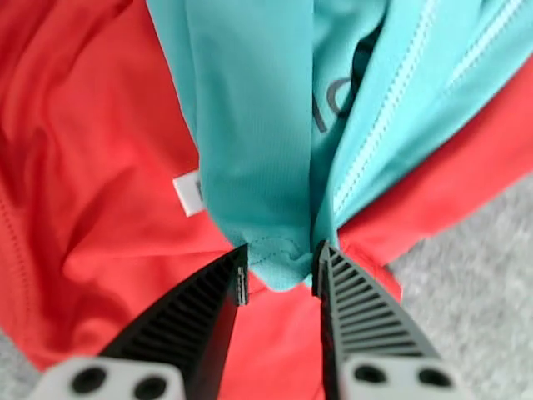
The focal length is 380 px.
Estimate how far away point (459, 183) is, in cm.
15.0
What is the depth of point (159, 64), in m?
0.140
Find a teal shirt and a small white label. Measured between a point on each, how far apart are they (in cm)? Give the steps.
Teal shirt: pixel (258, 125), depth ≈ 13.1 cm
Small white label: pixel (189, 194), depth ≈ 15.3 cm
Difference in the image plane ≈ 3.7 cm
Depth difference = 15.3 - 13.1 = 2.2 cm
Total distance = √(difference in the image plane² + depth difference²) = √(3.7² + 2.2²) = 4.3 cm
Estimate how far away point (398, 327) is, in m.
0.088
